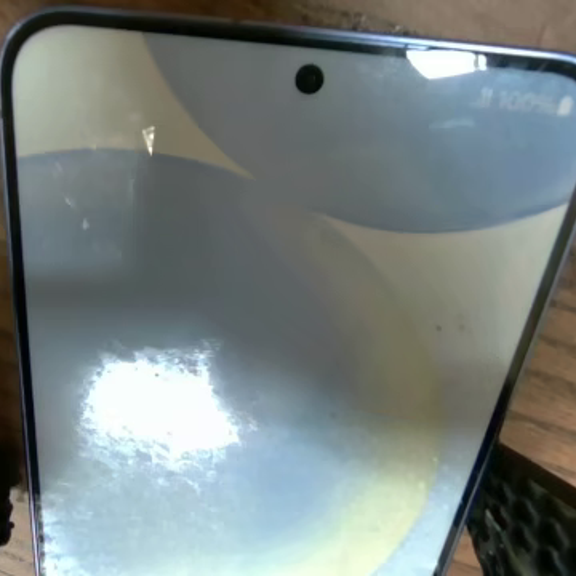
To grab the phone at [296, 191], do I steer left or right? right
What vertical correction in the tool frame aligns the tool tip with the phone at [296, 191] in m? Positive means up. 0.054
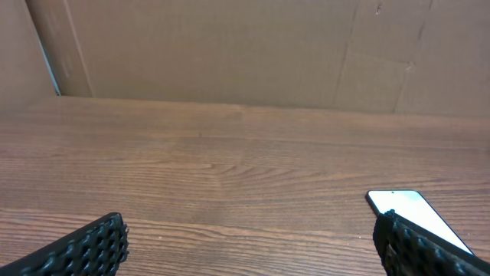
To grab the phone at [409, 204], do I steer left or right? right
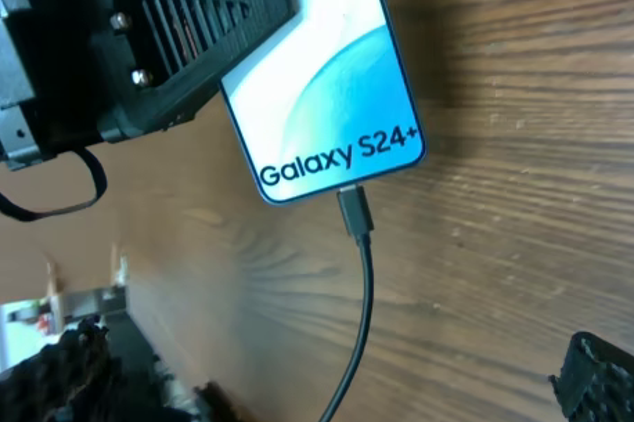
To grab the phone at [321, 105], do I steer left or right? left
